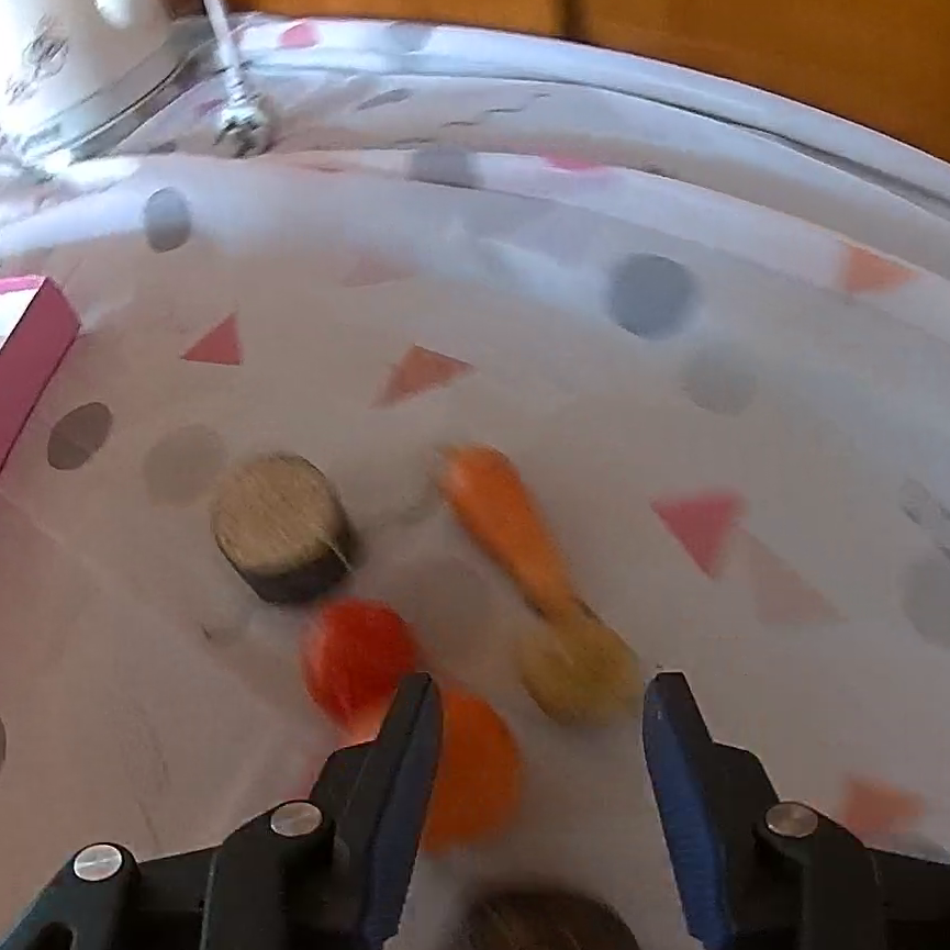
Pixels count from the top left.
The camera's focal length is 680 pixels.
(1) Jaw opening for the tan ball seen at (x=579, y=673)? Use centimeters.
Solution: Roughly 2.7 cm
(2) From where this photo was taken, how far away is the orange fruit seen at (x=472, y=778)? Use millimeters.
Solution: Roughly 131 mm
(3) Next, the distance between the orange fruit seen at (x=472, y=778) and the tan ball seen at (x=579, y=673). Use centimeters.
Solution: Roughly 3.6 cm
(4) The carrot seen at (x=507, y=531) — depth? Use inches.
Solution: Roughly 7.0 in
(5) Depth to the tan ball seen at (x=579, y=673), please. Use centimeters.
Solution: Roughly 15.2 cm
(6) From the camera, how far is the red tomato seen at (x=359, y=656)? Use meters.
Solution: Roughly 0.154 m
